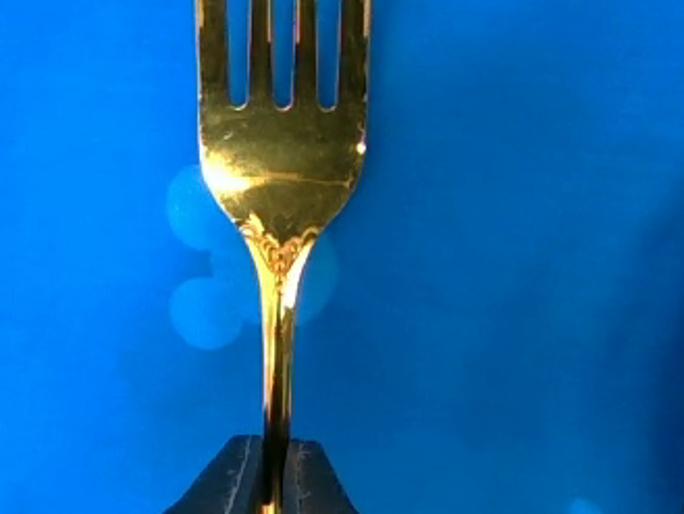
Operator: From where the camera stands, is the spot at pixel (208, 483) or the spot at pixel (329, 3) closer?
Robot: The spot at pixel (208, 483)
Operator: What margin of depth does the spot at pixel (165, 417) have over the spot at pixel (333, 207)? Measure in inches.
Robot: About 1.2 in
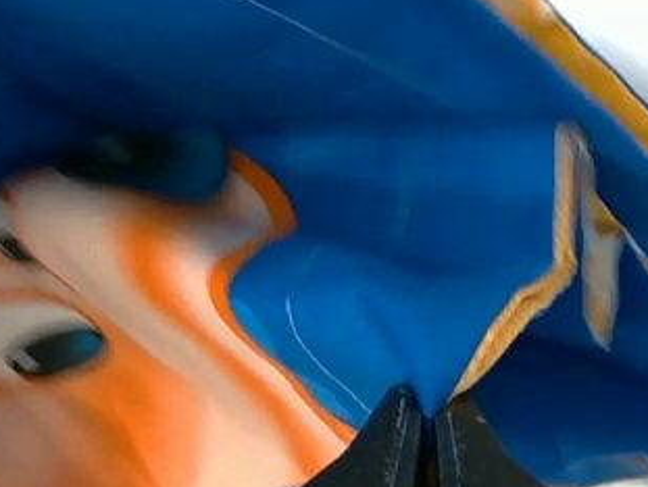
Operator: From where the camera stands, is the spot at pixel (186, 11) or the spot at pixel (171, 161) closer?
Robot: The spot at pixel (186, 11)
